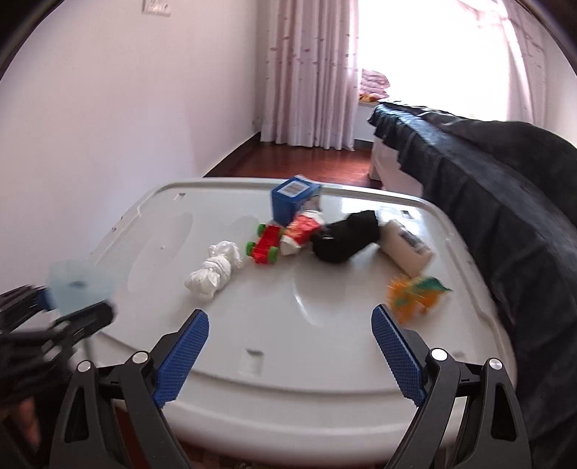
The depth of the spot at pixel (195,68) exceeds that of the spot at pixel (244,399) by 64.4 centimeters.
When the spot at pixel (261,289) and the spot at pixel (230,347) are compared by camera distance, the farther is the spot at pixel (261,289).
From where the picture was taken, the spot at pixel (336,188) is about 43.7 centimeters away.
